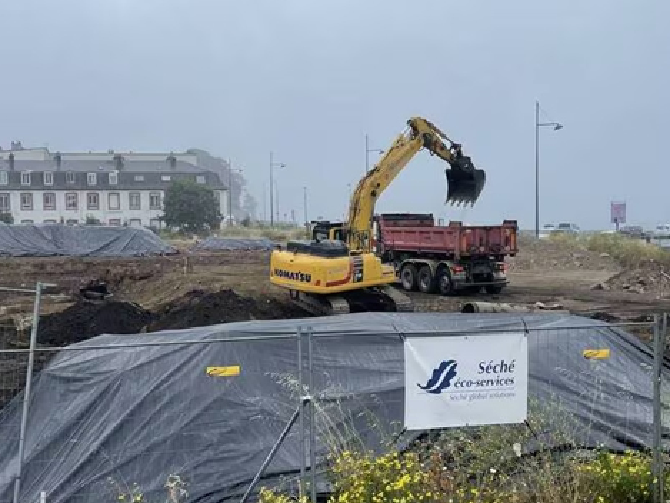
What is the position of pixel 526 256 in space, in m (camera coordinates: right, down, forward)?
(9.39, 0.25, 42.25)

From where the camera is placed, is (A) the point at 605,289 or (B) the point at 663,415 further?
(A) the point at 605,289

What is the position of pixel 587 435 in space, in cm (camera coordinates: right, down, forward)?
(206, 150, 702)

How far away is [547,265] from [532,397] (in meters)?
34.3

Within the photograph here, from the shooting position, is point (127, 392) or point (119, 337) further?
point (119, 337)

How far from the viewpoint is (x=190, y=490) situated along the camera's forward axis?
6.33 metres

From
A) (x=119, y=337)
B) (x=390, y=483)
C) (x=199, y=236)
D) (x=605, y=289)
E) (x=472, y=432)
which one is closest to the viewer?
(x=390, y=483)

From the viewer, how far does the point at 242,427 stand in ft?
22.7

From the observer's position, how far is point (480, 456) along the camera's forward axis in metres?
5.88

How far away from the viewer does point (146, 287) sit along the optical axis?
24.6m

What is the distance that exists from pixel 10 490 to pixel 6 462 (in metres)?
0.49

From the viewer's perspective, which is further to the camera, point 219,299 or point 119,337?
point 219,299

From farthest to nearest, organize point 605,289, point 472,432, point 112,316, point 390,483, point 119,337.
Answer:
point 605,289, point 112,316, point 119,337, point 472,432, point 390,483

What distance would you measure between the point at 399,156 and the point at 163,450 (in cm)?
1671

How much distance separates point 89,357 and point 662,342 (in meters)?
5.11

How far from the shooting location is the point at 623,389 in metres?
8.12

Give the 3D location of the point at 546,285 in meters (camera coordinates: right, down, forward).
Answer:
(7.15, 1.14, 29.14)

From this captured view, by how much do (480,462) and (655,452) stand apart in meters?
1.13

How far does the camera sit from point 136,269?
30.4 metres

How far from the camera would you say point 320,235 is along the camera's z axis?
21.6 meters

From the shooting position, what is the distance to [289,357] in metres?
7.89

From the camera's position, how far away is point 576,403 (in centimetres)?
765

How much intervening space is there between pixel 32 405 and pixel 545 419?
4556mm
